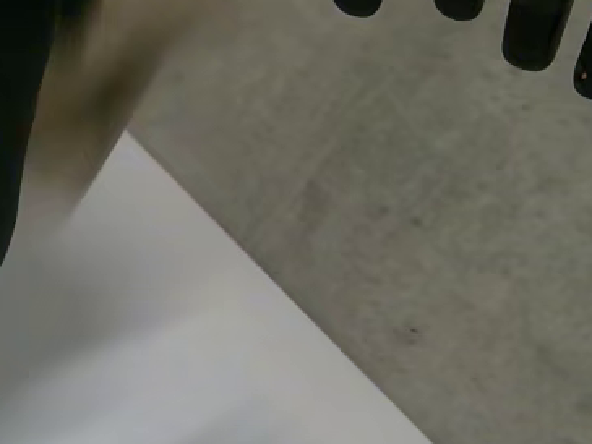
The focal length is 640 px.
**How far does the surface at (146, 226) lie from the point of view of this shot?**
67.9 cm

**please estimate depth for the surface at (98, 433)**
41.7 cm

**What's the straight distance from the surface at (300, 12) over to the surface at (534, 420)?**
51.2 cm

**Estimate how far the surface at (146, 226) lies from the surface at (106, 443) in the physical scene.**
30.1 cm

